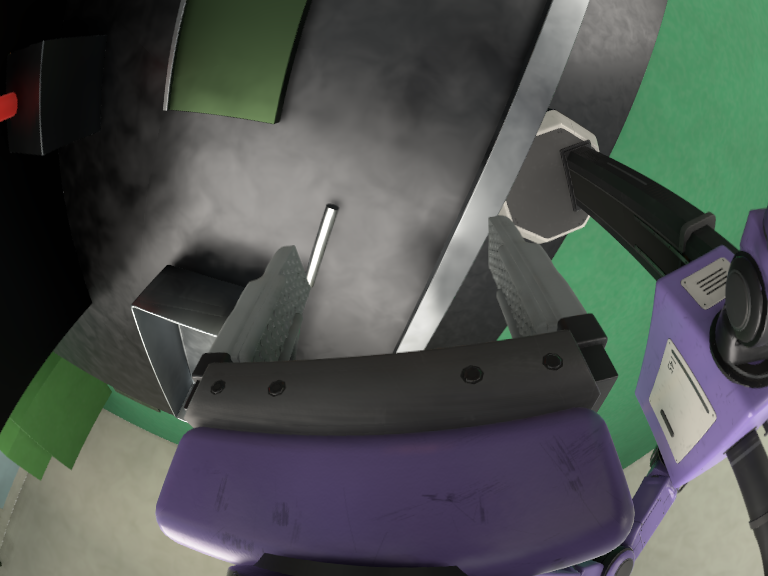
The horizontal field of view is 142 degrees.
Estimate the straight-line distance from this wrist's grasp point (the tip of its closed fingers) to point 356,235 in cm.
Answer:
32.5

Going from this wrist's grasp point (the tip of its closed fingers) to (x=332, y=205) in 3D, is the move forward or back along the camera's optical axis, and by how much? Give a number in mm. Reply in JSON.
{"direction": "forward", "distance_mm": 280}

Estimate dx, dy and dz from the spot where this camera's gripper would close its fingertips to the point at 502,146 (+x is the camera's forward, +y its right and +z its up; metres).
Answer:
(0.203, 0.150, 0.168)

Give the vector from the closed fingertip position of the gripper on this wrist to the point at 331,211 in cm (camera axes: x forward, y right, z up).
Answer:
(27.1, -7.9, 9.1)

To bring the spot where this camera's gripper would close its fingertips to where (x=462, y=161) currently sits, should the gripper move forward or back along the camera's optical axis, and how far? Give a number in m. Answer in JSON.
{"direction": "forward", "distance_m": 0.239}

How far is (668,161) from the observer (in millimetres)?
1003

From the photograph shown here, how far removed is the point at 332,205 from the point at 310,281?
0.14 m

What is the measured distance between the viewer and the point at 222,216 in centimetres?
45.1

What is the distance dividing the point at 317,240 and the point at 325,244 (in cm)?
1.4

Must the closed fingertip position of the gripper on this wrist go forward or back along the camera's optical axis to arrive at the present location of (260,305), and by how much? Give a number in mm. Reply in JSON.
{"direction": "back", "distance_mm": 40}

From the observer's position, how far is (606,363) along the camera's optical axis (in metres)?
0.06

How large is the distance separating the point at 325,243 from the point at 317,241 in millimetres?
13

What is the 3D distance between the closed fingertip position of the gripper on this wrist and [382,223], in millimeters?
312

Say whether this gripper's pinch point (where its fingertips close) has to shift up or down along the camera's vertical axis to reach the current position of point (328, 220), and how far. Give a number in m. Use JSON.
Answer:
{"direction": "up", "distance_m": 0.080}

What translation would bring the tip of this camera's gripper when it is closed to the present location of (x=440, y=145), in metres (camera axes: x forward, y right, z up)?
(0.228, 0.071, 0.173)

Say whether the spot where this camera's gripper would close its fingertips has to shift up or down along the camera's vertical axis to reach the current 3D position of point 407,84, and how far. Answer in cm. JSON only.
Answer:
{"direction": "up", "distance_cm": 24.0}

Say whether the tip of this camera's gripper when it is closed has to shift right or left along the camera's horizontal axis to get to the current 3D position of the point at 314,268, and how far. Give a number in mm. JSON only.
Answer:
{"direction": "left", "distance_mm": 115}

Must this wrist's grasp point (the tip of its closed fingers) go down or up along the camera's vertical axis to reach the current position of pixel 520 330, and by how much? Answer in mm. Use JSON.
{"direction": "down", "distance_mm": 32}

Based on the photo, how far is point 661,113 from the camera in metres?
0.87

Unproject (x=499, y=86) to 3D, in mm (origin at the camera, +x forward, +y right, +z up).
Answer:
(324, 150, 261)
